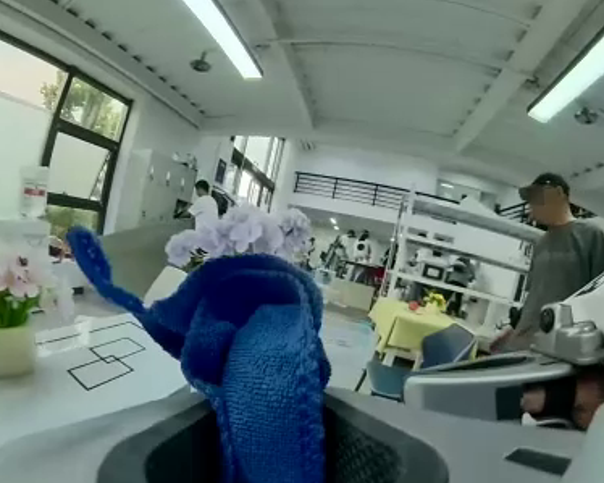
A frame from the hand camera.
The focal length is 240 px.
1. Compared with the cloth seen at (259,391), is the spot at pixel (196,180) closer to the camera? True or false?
false
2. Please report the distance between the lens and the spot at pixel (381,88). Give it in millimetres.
2431
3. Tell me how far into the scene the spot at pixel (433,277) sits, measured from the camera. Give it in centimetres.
257.5
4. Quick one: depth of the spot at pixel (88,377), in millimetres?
267
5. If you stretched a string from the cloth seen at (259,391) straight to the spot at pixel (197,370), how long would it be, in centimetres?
2.6
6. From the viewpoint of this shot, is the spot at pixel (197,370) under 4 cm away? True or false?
false
